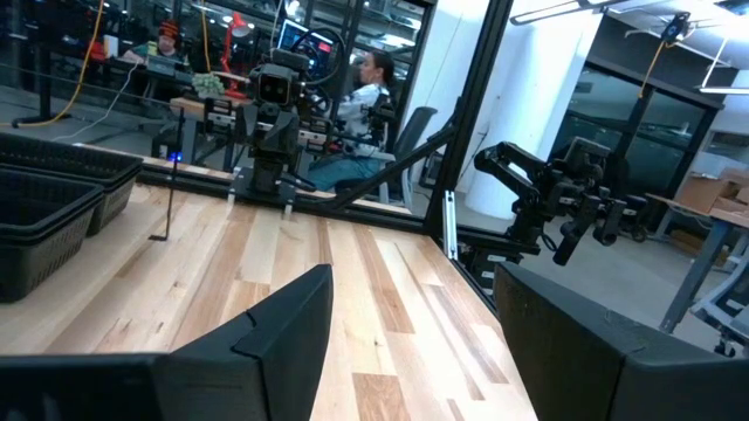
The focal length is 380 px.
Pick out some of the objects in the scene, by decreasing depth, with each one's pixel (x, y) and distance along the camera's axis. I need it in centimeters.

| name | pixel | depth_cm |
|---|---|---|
| cardboard box | [701, 193] | 358.8 |
| red desk lamp | [238, 27] | 290.7 |
| black plastic bin | [116, 173] | 44.3 |
| black plastic bin | [45, 220] | 26.3 |

